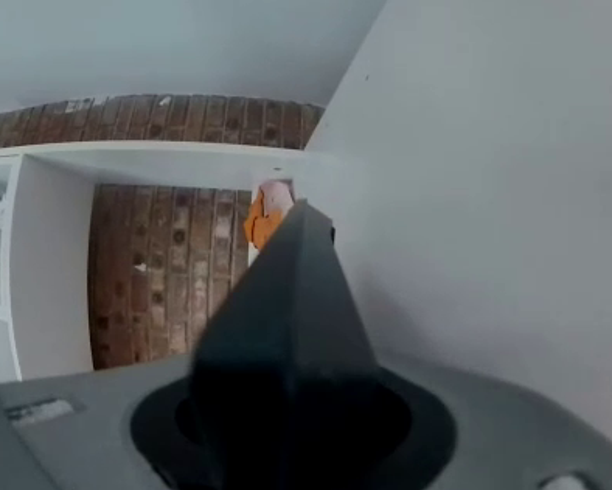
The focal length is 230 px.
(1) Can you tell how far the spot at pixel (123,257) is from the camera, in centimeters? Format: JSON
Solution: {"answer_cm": 56.2}
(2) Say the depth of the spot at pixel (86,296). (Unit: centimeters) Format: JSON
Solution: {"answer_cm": 46.9}
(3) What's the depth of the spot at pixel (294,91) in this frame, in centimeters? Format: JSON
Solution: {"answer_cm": 62.9}
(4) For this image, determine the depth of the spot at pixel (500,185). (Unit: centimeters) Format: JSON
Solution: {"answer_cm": 6.0}
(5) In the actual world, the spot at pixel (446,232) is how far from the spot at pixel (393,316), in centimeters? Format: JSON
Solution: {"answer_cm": 5.5}
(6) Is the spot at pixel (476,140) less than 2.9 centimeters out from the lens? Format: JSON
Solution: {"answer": false}
